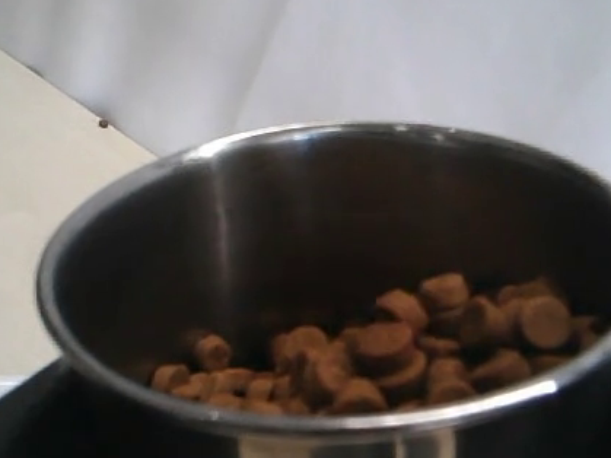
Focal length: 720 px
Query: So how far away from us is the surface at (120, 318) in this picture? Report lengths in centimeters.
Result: about 12.4 cm
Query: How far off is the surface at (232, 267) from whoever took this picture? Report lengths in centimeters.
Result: about 14.4 cm
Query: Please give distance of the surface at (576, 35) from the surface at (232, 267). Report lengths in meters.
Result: about 0.354 m
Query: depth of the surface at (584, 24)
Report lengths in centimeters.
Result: about 42.2 cm
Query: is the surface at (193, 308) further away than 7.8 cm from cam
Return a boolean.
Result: true
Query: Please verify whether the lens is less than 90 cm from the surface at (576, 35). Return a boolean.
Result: true
